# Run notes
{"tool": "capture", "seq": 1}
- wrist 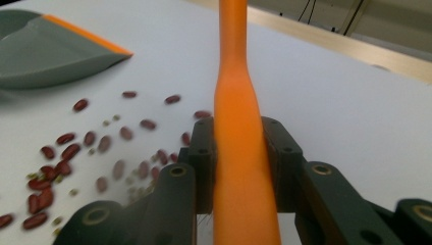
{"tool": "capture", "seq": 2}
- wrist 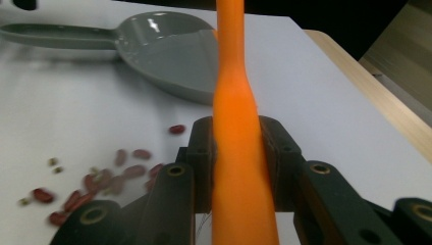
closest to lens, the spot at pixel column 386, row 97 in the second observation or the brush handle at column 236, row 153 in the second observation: The brush handle at column 236, row 153 in the second observation.
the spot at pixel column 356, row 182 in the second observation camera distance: 21 cm.
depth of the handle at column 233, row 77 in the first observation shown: 9 cm.
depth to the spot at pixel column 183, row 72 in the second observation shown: 28 cm.
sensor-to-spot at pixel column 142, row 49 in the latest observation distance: 29 cm.
